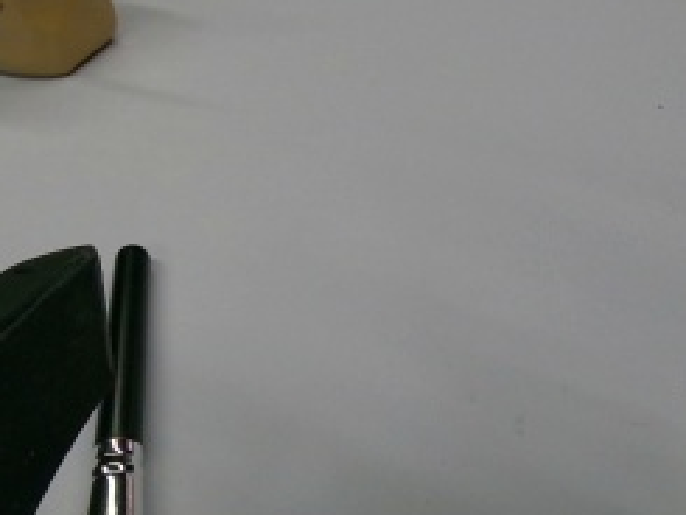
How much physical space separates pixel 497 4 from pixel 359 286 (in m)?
0.232

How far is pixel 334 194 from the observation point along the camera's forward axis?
23.3cm

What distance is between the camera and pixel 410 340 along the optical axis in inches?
7.26

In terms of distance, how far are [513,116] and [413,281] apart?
0.110 meters

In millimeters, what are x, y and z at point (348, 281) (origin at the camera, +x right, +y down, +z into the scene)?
(2, 8, 202)

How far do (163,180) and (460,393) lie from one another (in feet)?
0.474

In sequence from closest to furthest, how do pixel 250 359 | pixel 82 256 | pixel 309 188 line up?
1. pixel 82 256
2. pixel 250 359
3. pixel 309 188

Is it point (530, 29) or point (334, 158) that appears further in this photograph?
point (530, 29)

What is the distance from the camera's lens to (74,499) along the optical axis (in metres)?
0.154

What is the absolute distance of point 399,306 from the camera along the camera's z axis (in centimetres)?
19.4

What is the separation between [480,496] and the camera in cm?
15.0

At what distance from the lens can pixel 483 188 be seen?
233 millimetres

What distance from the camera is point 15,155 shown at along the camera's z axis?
0.848ft

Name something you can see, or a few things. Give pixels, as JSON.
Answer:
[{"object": "brush", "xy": [121, 382]}]

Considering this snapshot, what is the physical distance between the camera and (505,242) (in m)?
0.213

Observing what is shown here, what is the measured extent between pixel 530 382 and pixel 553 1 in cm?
26.4

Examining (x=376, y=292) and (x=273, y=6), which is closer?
(x=376, y=292)

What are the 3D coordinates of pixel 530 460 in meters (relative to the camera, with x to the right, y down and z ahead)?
(0.048, 0.052, 0.156)
